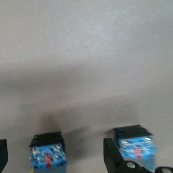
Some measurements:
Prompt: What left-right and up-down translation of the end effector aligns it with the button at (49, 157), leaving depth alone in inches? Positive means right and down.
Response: -0.2, 0.4

